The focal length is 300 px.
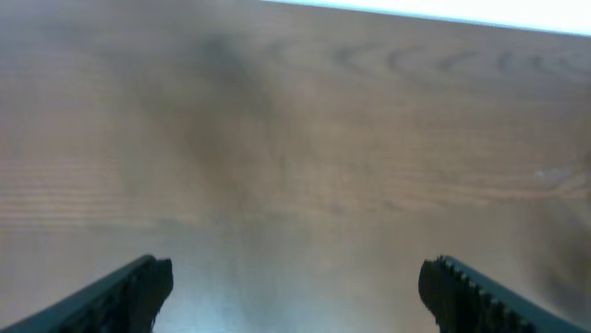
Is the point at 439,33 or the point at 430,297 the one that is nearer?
the point at 430,297

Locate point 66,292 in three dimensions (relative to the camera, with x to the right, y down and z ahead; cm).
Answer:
(-25.3, 13.7, 32.4)

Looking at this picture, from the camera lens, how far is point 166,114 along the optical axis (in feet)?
1.309

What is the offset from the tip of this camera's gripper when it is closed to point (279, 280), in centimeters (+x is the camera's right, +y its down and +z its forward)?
(-2.2, 11.0, 28.4)

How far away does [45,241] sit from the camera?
33.1 centimetres

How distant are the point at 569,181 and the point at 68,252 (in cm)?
77.9

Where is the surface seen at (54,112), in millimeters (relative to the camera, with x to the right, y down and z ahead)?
(-301, -67, 367)

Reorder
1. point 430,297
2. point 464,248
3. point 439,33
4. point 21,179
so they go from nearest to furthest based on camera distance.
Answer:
point 430,297
point 21,179
point 464,248
point 439,33

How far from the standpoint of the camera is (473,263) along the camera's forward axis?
1.477 feet

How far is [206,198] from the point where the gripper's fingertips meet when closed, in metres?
0.311

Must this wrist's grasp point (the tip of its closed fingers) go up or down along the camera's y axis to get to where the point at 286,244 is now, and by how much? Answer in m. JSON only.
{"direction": "down", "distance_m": 0.068}

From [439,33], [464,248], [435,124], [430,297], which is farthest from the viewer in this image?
[439,33]

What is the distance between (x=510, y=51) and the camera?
0.587 m

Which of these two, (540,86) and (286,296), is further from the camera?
(540,86)

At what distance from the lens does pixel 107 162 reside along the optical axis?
367 mm

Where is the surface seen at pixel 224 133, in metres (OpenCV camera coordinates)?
(-0.100, -0.045, 0.411)

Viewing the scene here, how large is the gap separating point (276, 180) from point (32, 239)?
0.284m

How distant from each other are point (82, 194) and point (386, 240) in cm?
39.4

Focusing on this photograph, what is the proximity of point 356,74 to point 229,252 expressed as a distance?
1.095 ft

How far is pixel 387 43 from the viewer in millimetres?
518

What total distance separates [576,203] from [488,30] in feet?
1.185

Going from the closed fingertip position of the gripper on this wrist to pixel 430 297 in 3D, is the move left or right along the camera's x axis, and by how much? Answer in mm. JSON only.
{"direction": "right", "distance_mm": 48}

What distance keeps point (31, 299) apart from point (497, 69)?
779 millimetres

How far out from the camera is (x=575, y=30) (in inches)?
25.21

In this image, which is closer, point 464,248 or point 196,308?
point 196,308

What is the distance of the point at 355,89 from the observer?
47.8 cm

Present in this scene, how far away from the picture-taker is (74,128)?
36.8cm
